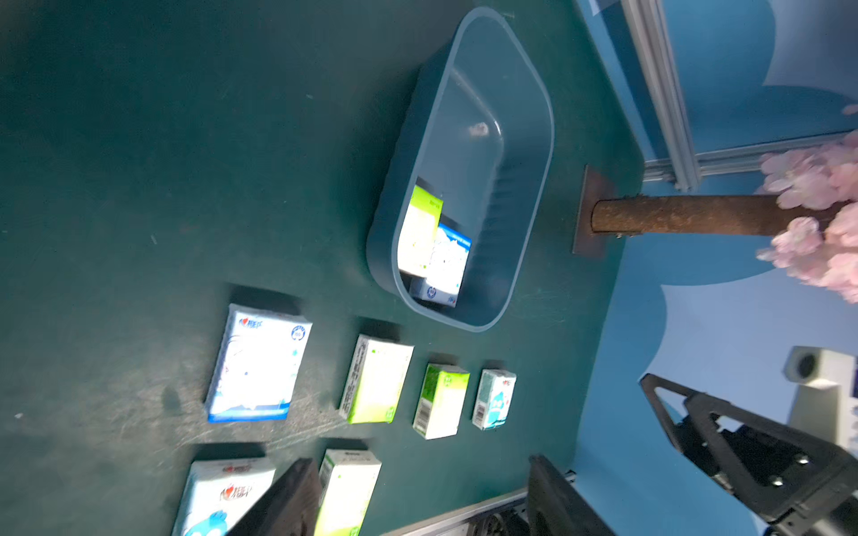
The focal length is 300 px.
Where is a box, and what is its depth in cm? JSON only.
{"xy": [382, 358], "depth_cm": 27.6}
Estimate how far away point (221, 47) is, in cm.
19.0
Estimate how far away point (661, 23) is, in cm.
41.4
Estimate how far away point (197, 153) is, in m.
0.19
